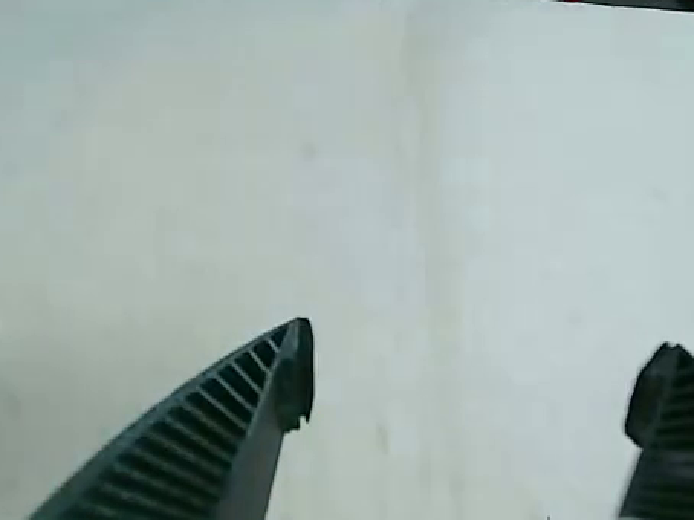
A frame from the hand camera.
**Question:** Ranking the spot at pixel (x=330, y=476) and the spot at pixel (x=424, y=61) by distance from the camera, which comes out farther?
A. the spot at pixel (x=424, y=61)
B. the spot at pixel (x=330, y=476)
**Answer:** A.

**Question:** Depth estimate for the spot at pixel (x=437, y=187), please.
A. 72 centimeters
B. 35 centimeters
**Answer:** B.

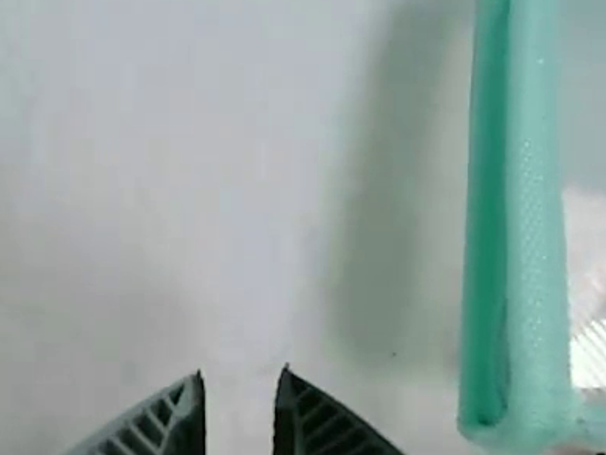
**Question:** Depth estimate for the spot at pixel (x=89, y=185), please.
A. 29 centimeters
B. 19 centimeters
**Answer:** B.

